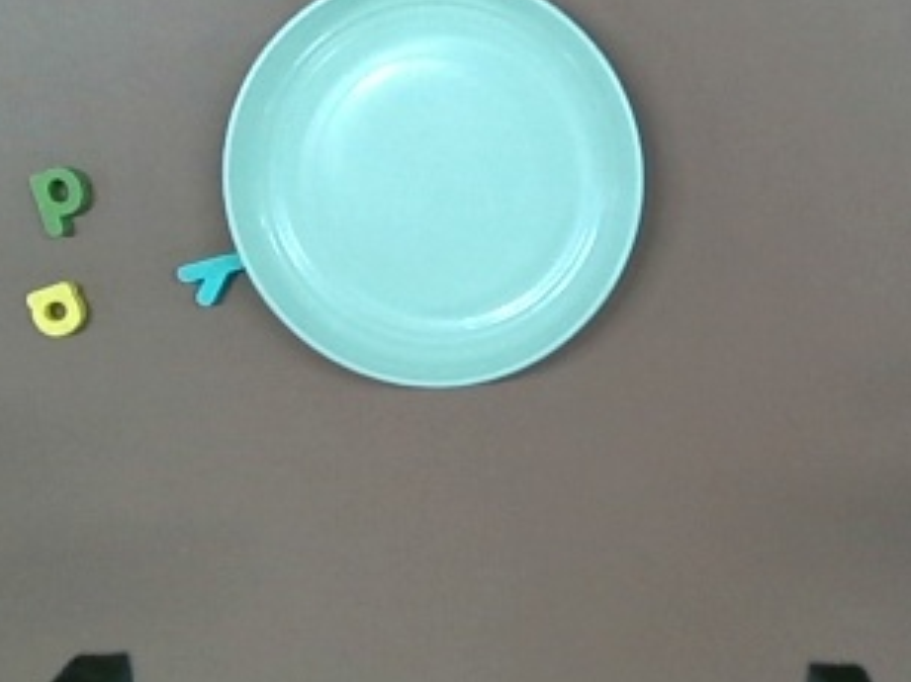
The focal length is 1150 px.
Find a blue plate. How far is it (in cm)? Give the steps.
Position in the image: (434, 146)
Edge pixels: (224, 177), (642, 177)
Size in the image = 642 − 224 = 418 px
True size ≈ 19.8 cm
Depth = focal length × true size / size in the image = 1150 × 19.8 / 418 = 54.5 cm
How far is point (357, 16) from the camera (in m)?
0.538
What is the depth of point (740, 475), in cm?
58.3
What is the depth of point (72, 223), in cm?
57.1
